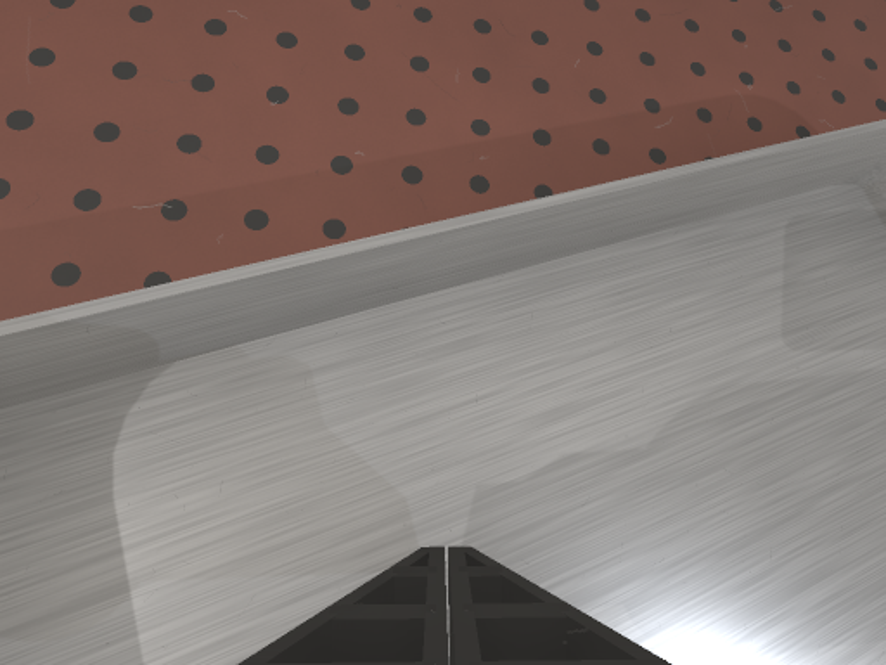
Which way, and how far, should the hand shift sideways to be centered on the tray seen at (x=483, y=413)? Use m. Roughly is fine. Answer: right: 0.01
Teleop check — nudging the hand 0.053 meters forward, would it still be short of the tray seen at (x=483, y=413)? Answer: Nope
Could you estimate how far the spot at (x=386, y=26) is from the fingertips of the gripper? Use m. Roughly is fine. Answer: 0.16
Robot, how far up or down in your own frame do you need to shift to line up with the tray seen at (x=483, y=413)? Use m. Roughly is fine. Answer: up: 0.03
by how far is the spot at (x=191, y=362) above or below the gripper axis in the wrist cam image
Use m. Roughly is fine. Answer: up: 0.04
